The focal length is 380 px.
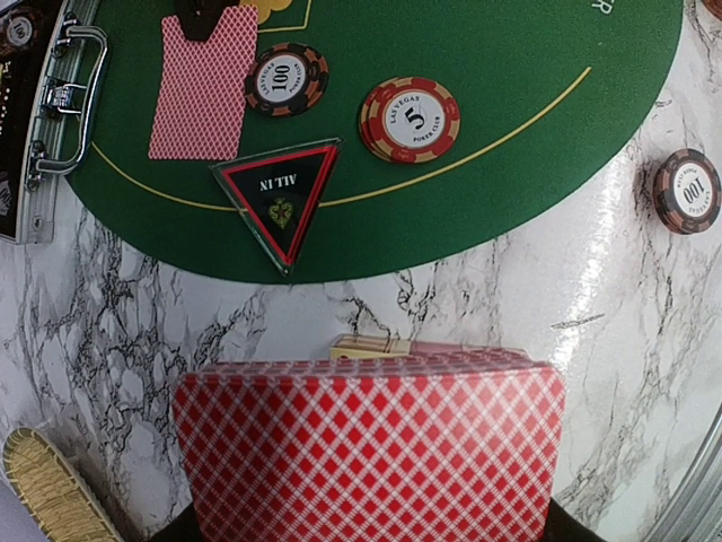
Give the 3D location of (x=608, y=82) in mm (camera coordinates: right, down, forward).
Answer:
(118, -96, 144)

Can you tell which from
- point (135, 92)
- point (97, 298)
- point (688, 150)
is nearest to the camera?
point (688, 150)

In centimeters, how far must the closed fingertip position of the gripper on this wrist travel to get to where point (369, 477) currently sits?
4.7

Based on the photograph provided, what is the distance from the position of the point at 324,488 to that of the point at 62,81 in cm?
29.4

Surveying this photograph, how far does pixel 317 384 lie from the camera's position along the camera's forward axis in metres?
0.052

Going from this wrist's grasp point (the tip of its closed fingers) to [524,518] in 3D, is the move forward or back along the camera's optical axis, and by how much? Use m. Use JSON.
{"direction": "back", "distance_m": 0.039}

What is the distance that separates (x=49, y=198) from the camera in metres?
0.204

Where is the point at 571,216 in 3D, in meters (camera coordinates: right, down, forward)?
(0.095, -0.029, 0.159)

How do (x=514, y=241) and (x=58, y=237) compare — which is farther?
(x=58, y=237)

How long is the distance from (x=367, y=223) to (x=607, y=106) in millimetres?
132

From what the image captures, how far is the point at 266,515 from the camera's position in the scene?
0.176 ft

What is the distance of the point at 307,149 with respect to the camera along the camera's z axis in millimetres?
171

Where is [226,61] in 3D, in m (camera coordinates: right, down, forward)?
(-0.077, -0.118, 0.174)

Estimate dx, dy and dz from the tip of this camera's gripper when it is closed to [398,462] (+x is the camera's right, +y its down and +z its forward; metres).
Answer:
(0.004, -0.026, -0.041)

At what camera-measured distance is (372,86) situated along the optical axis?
6.50 inches

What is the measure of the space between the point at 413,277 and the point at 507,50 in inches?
4.73

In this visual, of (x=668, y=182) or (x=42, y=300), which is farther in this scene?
(x=42, y=300)

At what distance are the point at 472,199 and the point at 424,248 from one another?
0.031 m

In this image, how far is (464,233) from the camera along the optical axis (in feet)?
0.548

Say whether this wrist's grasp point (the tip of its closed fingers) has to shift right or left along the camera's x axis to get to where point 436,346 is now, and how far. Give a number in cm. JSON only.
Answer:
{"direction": "right", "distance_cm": 3.1}

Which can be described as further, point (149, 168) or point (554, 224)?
point (149, 168)

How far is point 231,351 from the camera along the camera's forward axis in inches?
7.76

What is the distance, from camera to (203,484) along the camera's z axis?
5.4 centimetres

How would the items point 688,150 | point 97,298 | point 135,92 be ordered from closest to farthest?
point 688,150 < point 135,92 < point 97,298

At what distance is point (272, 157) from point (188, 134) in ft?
0.187

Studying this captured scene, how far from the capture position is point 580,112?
0.490ft

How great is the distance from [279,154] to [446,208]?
0.083m
